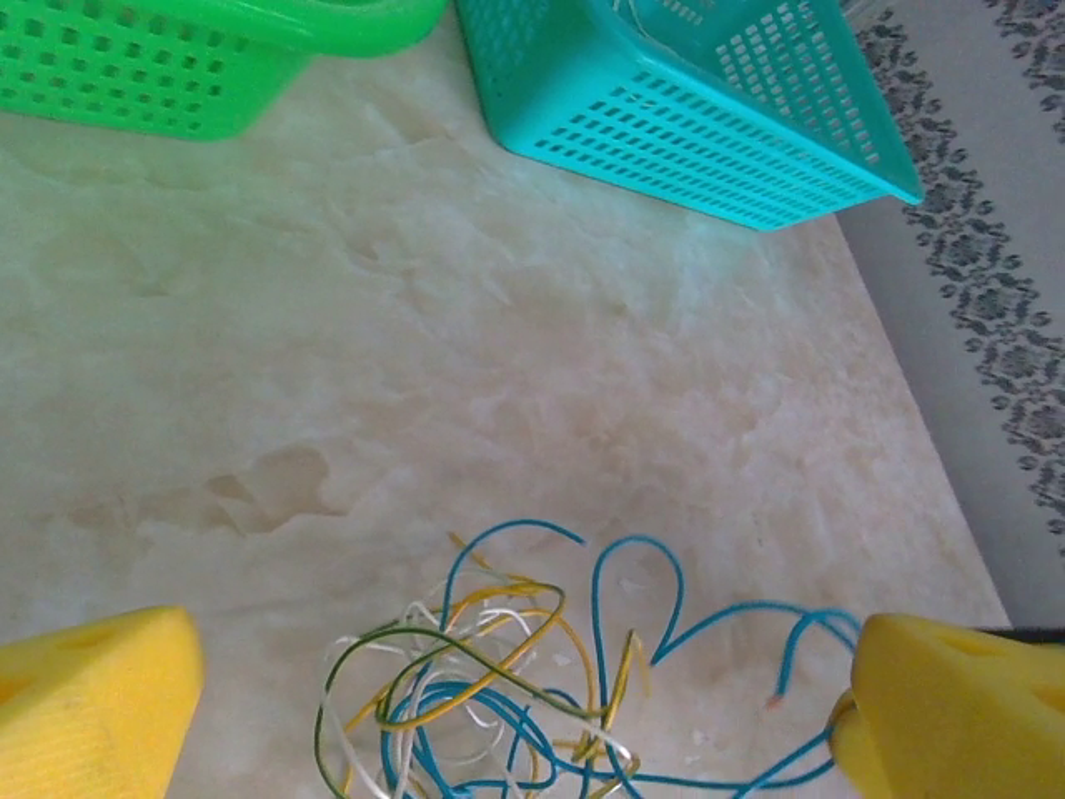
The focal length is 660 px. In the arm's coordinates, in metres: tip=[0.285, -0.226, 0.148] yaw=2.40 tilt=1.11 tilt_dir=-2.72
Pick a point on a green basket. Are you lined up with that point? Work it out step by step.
Green basket: at (172, 67)
Spot straight below the gripper: (233, 702)
Error right in the image ≈ -0.071 m
Error up in the image ≈ 0.159 m
Image right, in the arm's axes = (cos(yaw), sin(yaw)) = (cos(2.40), sin(2.40)) = (-0.737, 0.675)
Image up, in the arm's axes = (-sin(yaw), cos(yaw)) = (-0.675, -0.737)
Move = error right × image right + error up × image up = -0.071 × (-0.737, 0.675) + 0.159 × (-0.675, -0.737) = (-0.055, -0.165) m
Target = tip + move = (0.285, -0.226) + (-0.055, -0.165) = (0.230, -0.391) m
Distance to move = √((-0.055)² + (-0.165)²) = 0.174 m
Lined up (within 0.02 m)? 0.174 ≥ 0.02, so no
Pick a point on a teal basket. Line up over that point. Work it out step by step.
Teal basket: at (741, 112)
Spot straight below the gripper: (233, 702)
Error right in the image ≈ 0.141 m
Error up in the image ≈ 0.256 m
Image right, in the arm's axes = (cos(yaw), sin(yaw)) = (cos(2.40), sin(2.40)) = (-0.737, 0.675)
Image up, in the arm's axes = (-sin(yaw), cos(yaw)) = (-0.675, -0.737)
Move = error right × image right + error up × image up = 0.141 × (-0.737, 0.675) + 0.256 × (-0.675, -0.737) = (-0.277, -0.093) m
Target = tip + move = (0.285, -0.226) + (-0.277, -0.093) = (0.008, -0.319) m
Distance to move = √((-0.277)² + (-0.093)²) = 0.292 m
Lined up before the move (within 0.02 m)? 0.292 ≥ 0.02, so no
